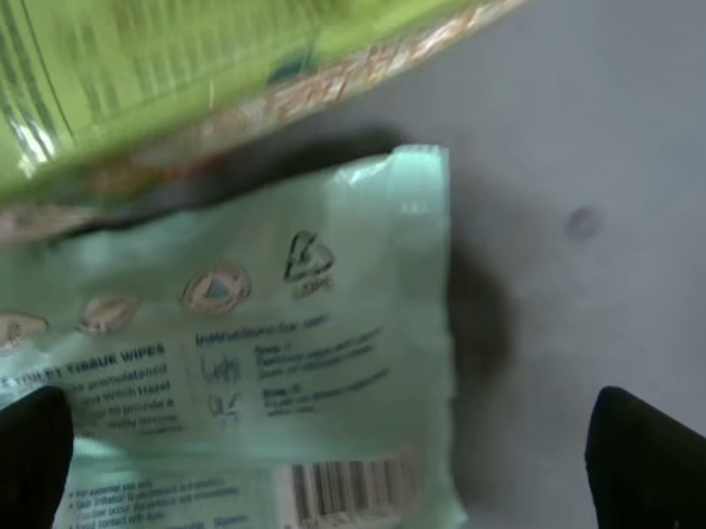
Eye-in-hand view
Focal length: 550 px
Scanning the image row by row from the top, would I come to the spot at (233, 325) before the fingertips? Yes.
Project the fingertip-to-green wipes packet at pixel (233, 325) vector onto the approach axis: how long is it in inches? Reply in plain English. 0.5 in ahead.
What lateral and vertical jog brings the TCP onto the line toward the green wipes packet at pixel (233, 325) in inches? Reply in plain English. It needs 0.6 in to the left and 0.4 in up.
